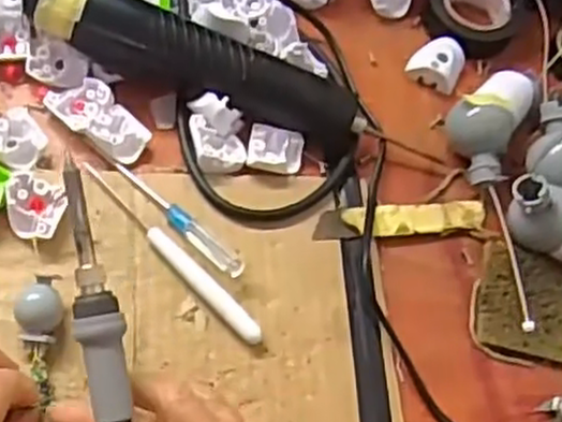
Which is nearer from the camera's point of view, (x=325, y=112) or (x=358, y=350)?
(x=358, y=350)

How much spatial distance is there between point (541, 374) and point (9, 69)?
1.143 ft

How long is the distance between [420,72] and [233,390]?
0.248 metres

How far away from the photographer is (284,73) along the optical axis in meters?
0.462

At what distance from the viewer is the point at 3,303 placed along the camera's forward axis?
0.398 metres

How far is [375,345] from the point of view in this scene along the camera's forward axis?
16.76 inches

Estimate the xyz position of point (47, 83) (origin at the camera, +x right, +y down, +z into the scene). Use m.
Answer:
(-0.140, -0.077, 0.465)

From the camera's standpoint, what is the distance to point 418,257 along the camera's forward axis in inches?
18.17

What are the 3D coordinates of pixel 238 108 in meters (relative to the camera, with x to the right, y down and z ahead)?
(-0.025, -0.060, 0.468)

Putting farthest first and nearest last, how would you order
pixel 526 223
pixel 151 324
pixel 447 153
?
pixel 447 153 > pixel 526 223 > pixel 151 324

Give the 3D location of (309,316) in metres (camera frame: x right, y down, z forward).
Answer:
(0.015, 0.056, 0.424)

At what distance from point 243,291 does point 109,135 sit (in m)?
0.120

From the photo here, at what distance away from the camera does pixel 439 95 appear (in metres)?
0.528

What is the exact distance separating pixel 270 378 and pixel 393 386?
64 mm

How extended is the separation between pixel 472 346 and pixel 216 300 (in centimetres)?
14.2

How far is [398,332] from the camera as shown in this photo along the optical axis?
1.412ft

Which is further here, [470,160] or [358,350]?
[470,160]

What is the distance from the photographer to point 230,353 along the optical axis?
0.406 metres

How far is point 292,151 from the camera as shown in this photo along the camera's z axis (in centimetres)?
47.2

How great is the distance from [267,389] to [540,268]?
0.569 ft

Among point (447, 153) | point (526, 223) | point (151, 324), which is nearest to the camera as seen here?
point (151, 324)

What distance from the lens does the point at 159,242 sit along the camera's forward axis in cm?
42.3
